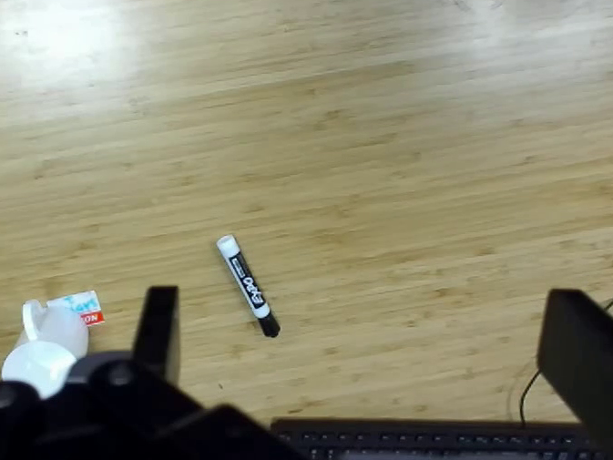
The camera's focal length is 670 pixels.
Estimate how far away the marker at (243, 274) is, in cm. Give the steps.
Real span ~ 11.7 cm
Opposite edges: (223, 237), (276, 335)
Span in the image = sqrt((276 - 223)**2 + (335 - 237)**2) = 111 px
Distance from the camera = focal length * real span / span in the image = 670 * 11.7 / 111 = 70.6 cm
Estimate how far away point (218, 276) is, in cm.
68.3
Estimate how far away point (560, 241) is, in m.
0.697
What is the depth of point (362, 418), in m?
0.759
